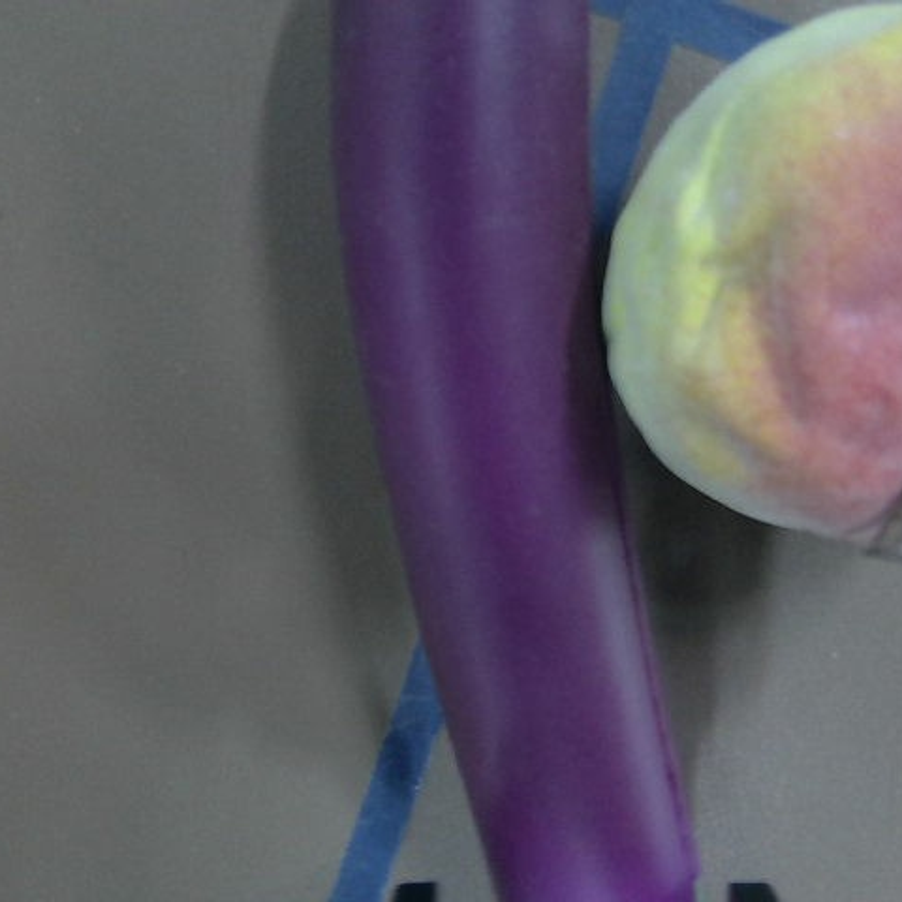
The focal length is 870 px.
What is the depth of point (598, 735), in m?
0.135
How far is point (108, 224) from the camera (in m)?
0.158
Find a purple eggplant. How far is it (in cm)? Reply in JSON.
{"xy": [459, 130], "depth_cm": 12.3}
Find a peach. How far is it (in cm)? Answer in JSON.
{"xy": [824, 226], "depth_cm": 9.8}
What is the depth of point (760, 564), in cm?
16.9
